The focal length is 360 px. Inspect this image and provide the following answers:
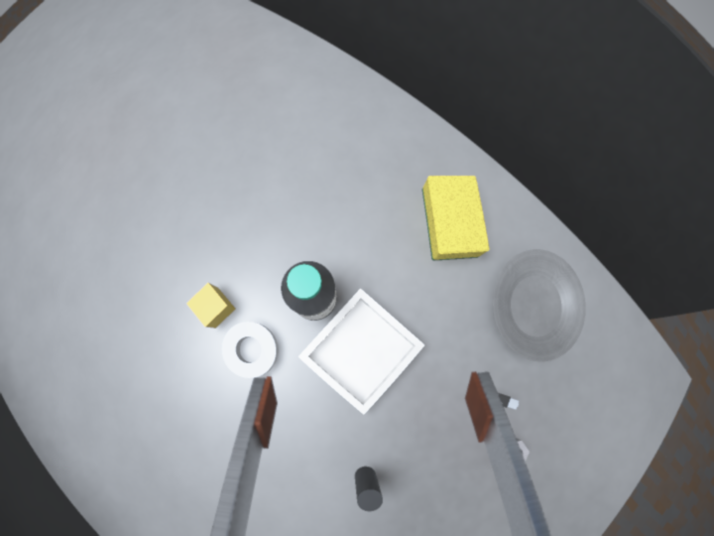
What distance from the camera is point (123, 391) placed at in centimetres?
39.3

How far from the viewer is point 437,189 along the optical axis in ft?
1.406

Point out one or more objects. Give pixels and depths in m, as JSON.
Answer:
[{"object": "plug", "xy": [508, 401], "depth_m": 0.401}, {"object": "cylinder", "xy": [367, 489], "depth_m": 0.317}, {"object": "tray", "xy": [361, 351], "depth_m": 0.418}, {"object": "bottle", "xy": [308, 290], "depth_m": 0.313}, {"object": "sponge", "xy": [454, 217], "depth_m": 0.421}, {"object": "block", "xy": [210, 306], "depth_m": 0.388}]

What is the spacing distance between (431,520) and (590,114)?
0.649 metres

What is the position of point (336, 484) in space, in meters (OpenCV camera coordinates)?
(-0.025, 0.267, 0.384)

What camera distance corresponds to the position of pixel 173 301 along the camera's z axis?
423mm

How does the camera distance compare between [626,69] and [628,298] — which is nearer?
[626,69]

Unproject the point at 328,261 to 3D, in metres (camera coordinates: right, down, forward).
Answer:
(-0.035, -0.008, 0.443)

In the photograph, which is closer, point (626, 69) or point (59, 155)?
point (626, 69)

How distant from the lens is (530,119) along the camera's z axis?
571 mm

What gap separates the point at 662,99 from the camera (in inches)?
13.02

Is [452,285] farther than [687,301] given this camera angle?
No

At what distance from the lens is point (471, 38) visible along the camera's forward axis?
514 mm

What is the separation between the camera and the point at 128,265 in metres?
0.430

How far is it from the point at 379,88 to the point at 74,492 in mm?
796

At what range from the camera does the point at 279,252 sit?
44.3cm

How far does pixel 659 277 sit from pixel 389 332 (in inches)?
24.52

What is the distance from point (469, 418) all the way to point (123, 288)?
0.494m
